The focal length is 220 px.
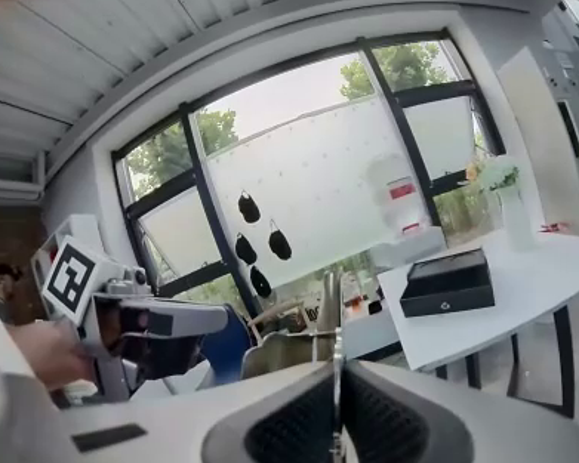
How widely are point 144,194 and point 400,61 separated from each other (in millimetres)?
2823

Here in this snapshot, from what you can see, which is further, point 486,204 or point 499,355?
point 486,204

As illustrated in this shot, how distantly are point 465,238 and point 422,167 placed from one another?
0.865 metres

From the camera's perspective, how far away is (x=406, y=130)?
5.207 ft

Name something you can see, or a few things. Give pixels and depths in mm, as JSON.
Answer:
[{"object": "black box", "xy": [449, 284], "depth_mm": 517}]

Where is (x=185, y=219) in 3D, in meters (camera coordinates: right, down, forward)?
(-0.967, -0.116, 2.064)

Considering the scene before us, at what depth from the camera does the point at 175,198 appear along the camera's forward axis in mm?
2071

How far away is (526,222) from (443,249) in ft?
1.932

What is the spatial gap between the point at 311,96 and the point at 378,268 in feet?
5.343

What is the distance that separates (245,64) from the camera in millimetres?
1736

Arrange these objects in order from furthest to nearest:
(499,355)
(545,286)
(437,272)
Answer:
(499,355) > (437,272) > (545,286)

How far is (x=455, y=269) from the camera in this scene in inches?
19.87

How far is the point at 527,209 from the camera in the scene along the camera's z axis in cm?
127.8

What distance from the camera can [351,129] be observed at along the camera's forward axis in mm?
1760

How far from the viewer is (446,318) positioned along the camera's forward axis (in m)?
0.415

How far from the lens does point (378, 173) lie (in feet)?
3.879

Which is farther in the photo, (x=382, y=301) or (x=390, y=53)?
(x=390, y=53)

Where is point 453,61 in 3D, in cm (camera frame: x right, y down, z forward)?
(155.7, -181.8, 158.0)
